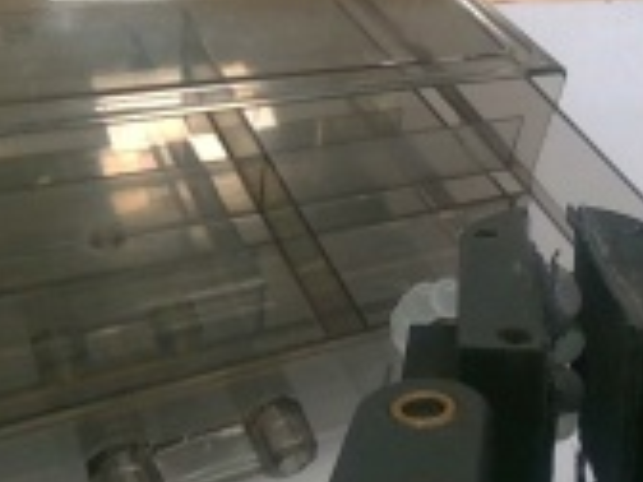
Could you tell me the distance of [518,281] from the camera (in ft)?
0.301

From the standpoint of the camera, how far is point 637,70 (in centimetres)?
44.1

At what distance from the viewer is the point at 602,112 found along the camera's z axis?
15.88 inches

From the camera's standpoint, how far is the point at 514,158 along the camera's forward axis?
22.0 centimetres

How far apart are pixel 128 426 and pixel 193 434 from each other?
0.42 inches

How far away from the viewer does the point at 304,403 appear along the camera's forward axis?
145 mm

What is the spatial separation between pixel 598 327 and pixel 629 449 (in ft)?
0.050

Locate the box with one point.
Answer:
[40,193]

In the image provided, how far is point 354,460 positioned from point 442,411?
11mm

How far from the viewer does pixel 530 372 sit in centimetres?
7.8

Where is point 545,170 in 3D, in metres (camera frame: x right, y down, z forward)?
(0.058, -0.018, 0.211)

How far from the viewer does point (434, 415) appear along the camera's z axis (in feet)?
0.243

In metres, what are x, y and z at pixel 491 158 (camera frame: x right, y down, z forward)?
(0.046, -0.022, 0.222)

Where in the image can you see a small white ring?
(422, 315)

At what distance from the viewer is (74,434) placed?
5.17 inches
